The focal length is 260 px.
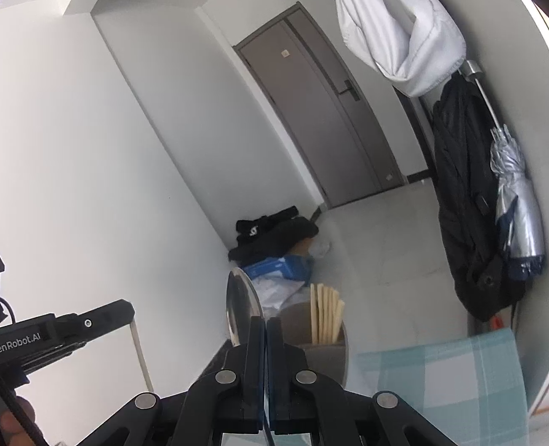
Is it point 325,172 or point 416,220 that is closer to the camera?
point 416,220

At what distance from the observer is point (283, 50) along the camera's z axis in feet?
6.869

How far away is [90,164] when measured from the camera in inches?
37.32

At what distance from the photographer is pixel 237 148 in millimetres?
1885

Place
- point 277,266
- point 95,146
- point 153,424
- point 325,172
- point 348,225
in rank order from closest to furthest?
1. point 153,424
2. point 95,146
3. point 277,266
4. point 348,225
5. point 325,172

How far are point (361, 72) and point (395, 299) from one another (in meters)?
1.908

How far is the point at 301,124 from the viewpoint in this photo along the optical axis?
2401mm

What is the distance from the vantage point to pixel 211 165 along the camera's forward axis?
1.611 meters

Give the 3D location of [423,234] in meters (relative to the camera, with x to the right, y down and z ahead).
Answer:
(0.869, 0.042, 1.343)

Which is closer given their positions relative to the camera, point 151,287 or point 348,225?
point 151,287

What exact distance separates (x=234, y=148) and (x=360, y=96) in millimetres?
1222

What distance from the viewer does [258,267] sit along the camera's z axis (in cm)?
141.0

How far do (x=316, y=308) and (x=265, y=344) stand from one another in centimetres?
18.3

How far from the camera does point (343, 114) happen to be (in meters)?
2.191

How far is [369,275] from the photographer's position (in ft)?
4.212

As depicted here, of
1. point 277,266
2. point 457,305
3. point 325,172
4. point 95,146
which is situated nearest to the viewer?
point 457,305

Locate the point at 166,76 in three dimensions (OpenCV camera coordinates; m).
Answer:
(-0.737, -1.057, 1.508)

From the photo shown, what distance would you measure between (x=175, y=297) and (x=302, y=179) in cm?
181.2

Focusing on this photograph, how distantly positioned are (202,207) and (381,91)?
5.850 feet

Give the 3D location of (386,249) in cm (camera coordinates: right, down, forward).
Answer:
(65.9, 14.1, 142.1)

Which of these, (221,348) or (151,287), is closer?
(151,287)

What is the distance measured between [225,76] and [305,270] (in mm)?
1837

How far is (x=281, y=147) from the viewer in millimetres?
2440
